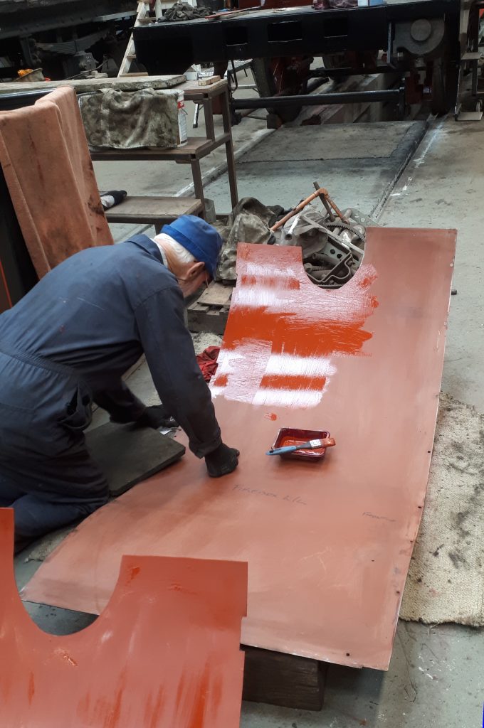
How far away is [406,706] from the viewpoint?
73.4 inches

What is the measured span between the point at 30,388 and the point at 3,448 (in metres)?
0.24

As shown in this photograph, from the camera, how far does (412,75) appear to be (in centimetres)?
777

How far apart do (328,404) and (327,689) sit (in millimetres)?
1250

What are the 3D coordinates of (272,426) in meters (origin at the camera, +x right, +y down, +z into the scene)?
(0.13, 0.27, 2.86)

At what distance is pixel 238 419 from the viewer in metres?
2.92

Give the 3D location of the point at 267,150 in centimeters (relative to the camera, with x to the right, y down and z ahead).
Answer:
(29, -240, 745)

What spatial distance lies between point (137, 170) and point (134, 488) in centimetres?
560

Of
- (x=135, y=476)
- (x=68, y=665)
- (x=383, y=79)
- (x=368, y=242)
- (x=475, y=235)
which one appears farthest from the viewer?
(x=383, y=79)

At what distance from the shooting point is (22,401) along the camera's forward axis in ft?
7.54

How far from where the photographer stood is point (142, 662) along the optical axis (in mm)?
1681

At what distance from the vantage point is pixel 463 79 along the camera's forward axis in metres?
7.22

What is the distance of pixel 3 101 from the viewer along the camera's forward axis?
349cm

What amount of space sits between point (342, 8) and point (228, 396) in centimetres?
486

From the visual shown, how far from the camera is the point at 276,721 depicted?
1.87 meters

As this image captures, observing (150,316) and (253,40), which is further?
(253,40)

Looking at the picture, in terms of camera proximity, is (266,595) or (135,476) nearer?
(266,595)

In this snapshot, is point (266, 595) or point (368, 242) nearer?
point (266, 595)

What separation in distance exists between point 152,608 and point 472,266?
337 centimetres

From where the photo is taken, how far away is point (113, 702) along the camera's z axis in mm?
1653

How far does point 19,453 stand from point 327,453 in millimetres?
1175

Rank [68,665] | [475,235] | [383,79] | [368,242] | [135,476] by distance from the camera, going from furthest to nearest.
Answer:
1. [383,79]
2. [475,235]
3. [368,242]
4. [135,476]
5. [68,665]

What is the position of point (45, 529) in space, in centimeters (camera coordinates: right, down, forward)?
(-76, 64, 256)
